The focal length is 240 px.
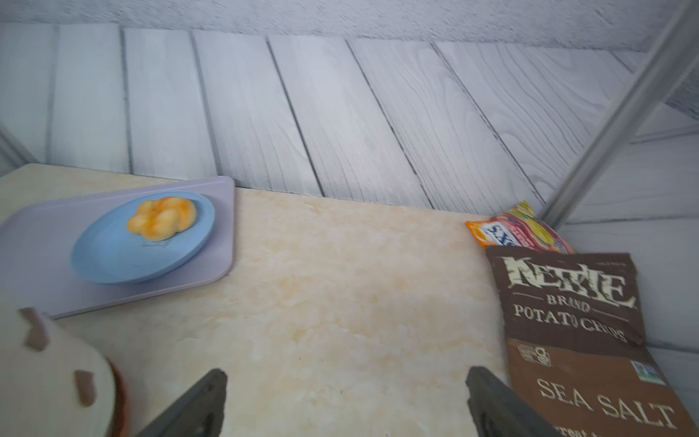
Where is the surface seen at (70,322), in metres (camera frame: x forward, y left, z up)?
(0.308, 0.348, -0.109)

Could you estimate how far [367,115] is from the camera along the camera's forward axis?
455 mm

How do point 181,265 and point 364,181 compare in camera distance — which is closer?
point 181,265

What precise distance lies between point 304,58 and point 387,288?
1.460ft

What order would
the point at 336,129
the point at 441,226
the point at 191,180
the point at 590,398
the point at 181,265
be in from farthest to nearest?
the point at 191,180
the point at 336,129
the point at 441,226
the point at 181,265
the point at 590,398

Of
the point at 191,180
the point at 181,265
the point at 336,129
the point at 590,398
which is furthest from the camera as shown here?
the point at 191,180

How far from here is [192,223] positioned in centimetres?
40.6

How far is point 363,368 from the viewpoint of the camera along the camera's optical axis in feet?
0.903

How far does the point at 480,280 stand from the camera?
353 millimetres

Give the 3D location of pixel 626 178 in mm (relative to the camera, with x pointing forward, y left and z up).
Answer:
(333, -383, 65)

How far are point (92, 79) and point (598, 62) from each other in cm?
91.8

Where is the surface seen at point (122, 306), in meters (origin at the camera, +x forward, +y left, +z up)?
(0.323, 0.295, -0.095)

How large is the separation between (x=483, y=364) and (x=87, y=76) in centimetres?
76.5

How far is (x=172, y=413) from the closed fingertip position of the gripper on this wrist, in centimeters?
5.6

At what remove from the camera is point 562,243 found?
37.5 centimetres

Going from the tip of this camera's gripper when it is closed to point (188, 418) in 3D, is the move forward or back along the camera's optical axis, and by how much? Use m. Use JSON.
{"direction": "back", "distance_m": 0.027}

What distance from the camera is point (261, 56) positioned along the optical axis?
1.576 feet

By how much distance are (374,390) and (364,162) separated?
0.343 m

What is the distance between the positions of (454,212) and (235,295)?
381 mm

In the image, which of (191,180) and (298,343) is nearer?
(298,343)

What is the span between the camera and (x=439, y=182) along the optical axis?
447 millimetres

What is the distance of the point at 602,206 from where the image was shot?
363mm

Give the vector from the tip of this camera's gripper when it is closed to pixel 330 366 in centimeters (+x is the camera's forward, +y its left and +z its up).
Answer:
(18.2, 1.8, -9.4)

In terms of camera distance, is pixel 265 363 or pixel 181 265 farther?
pixel 181 265

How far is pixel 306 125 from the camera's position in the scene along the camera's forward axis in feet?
1.503

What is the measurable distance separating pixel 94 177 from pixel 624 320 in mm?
902

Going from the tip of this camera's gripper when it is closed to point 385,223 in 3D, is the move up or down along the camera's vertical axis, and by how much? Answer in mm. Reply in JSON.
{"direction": "up", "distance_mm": 60}
